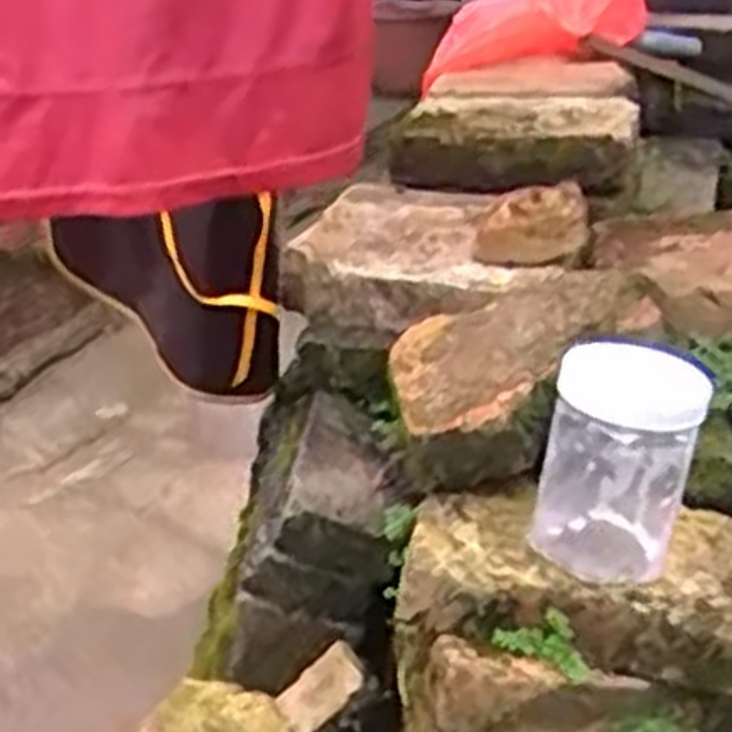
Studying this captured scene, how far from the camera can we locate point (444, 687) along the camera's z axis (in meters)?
0.729

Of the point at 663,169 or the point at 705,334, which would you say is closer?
the point at 705,334

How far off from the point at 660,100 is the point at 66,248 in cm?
73.3

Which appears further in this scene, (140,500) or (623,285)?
(140,500)

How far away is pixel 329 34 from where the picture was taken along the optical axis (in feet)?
2.276

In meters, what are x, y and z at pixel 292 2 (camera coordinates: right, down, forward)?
(-0.041, -0.205, 0.677)

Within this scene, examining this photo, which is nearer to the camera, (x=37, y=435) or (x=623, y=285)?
(x=623, y=285)

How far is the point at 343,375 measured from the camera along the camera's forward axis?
992 mm

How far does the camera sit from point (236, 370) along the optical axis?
1.029 metres

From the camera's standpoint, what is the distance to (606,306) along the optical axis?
875 mm

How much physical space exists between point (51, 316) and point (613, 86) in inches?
56.42

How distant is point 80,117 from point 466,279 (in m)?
0.378

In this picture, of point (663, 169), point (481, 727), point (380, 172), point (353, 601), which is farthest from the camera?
point (663, 169)

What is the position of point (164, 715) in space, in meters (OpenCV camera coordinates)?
(-0.148, 0.257, 0.895)

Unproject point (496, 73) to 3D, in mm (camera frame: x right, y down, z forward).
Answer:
(146, -327, 1350)

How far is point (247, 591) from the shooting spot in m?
0.895

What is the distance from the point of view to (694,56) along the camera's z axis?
149.5cm

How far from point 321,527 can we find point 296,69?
1.096ft

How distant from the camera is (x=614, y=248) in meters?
1.025

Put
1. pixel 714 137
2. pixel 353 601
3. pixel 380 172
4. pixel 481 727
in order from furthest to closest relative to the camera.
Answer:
pixel 714 137, pixel 380 172, pixel 353 601, pixel 481 727

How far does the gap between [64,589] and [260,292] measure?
32.05 inches

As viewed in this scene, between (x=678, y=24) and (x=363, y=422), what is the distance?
858mm

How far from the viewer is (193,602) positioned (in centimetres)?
163.9
